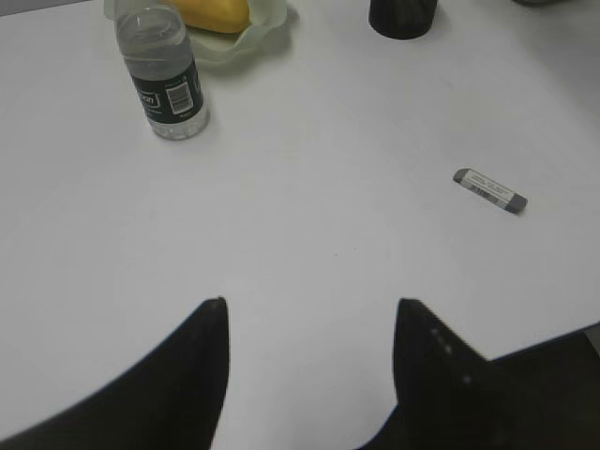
In this picture, how far from the camera is the spot at pixel [234, 146]? Tell me briefly.
Depth: 460mm.

Tell me how far into the scene the spot at pixel [232, 172] sits, measured from the camera. Answer in a sentence.
The camera is 441mm from the spot at pixel [232, 172].

For this image, is the spot at pixel [285, 61] less than 850mm away from the camera? True or false?
True.

From this vantage point, how far off is the spot at pixel [98, 39]? Answer in a sentence.
I'd say 555mm.

Range to the spot at pixel [205, 407]? Answer in a sentence.
Its depth is about 99mm.

